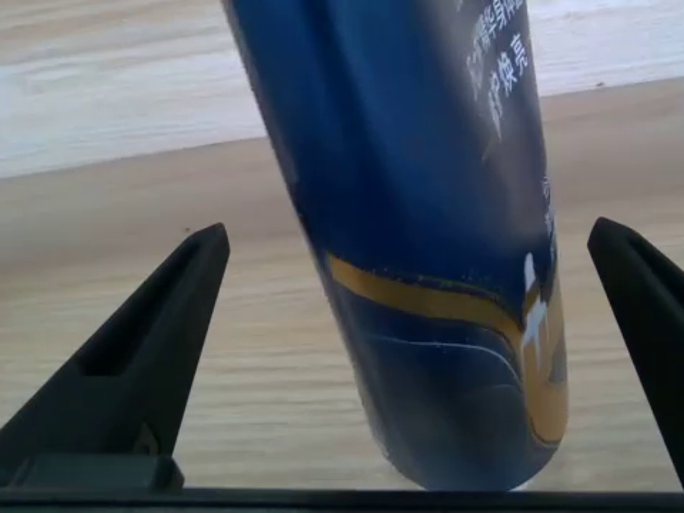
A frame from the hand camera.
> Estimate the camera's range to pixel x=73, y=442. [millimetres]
67 millimetres, roughly.
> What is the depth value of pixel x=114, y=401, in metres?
The depth is 0.074 metres.
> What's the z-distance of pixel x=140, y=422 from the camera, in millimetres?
77 millimetres, roughly.
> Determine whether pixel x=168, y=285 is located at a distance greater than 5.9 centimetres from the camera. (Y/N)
Y.
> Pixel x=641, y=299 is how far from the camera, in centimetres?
9.2 centimetres or so.
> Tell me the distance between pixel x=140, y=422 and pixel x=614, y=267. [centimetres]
About 10.3 centimetres.
